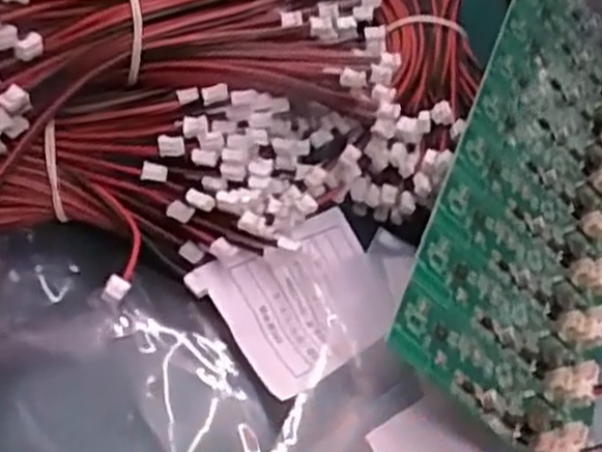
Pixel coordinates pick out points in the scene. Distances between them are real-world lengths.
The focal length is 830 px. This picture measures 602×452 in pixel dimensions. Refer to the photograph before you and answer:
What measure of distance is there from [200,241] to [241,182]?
0.88 inches

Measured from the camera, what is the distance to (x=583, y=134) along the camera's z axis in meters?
0.303

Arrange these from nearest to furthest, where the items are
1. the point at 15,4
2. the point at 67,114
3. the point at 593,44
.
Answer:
the point at 15,4 → the point at 67,114 → the point at 593,44

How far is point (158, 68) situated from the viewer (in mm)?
266

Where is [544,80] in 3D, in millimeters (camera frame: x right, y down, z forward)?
(89, -53, 299)

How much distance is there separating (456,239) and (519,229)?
0.103 feet

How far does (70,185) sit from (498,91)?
145 mm

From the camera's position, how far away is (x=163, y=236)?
26.2cm

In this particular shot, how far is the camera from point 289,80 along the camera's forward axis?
0.881 feet

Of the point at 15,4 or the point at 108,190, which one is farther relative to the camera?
the point at 108,190

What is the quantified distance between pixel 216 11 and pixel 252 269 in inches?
3.31

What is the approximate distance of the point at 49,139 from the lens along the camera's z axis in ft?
0.846

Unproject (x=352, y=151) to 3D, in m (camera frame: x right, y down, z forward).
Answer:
(0.017, -0.024, 0.271)

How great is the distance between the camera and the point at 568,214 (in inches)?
11.13

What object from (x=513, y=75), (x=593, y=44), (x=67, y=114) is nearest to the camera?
(x=67, y=114)

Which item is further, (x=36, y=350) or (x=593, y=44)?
(x=593, y=44)

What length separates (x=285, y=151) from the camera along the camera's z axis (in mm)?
277

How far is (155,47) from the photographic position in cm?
26.3

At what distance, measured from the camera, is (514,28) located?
296mm

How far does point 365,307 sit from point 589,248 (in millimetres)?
83

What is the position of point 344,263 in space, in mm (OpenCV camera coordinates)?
(14, 13, 275)
